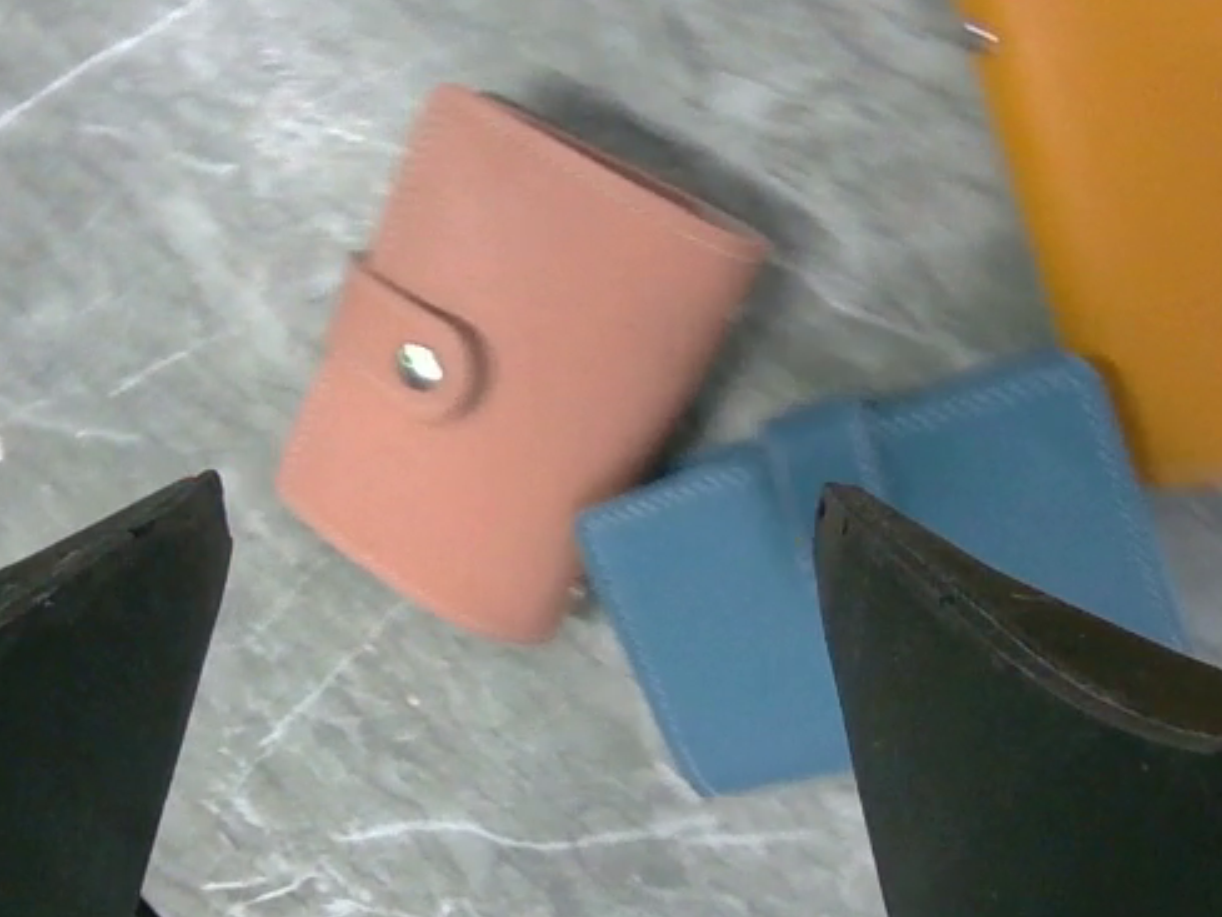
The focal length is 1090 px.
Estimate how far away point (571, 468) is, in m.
0.226
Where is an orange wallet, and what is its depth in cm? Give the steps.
Location: (546, 288)
Opposite edges: (344, 295), (656, 453)
Span in pixels = √((656 - 344)² + (453 - 295)²) = 350 px
Real span ≈ 7.4 cm
Distance from the camera = focal length · real span / span in pixels = 1090 · 7.4 / 350 = 23.0 cm
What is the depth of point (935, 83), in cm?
21.0
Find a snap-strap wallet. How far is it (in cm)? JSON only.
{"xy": [988, 453], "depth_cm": 19.9}
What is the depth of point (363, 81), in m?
0.249
